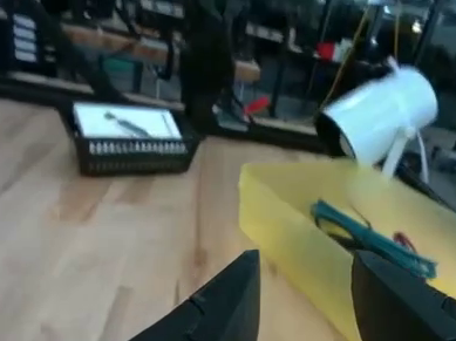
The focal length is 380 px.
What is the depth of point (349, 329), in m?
0.287
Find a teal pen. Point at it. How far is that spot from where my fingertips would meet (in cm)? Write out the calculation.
Where the fingertips would meet: at (313, 270), depth ≈ 10.9 cm
Teal pen: at (371, 238), depth ≈ 40.4 cm
Forward = object depth - fingertip depth = 40.4 - 10.9 = 29.5 cm
Right of the fingertips ≈ 8.9 cm
Down from the fingertips ≈ 1.7 cm
Distance = √(forward² + right² + down²) = √(29.5² + 8.9² + 1.7²) = 30.9 cm
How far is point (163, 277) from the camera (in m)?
0.311
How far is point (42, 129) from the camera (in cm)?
52.9
